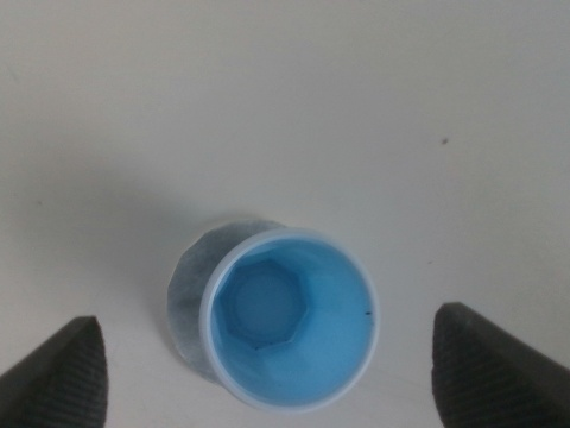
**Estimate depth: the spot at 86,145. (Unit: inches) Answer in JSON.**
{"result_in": 11.0}

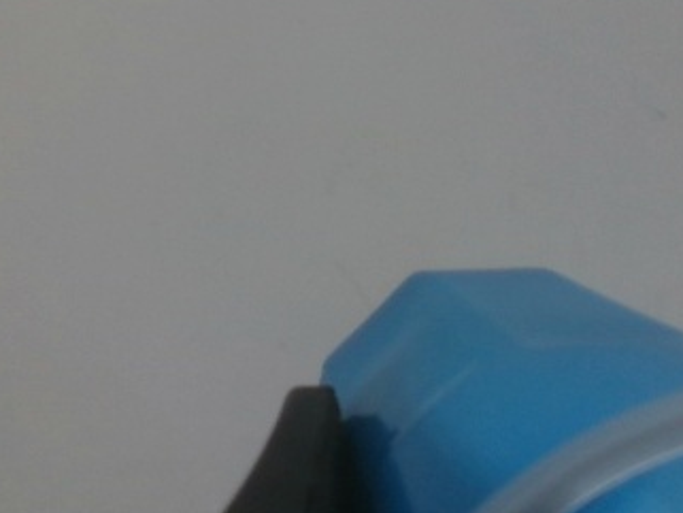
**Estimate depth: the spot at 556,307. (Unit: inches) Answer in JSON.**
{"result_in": 11.5}

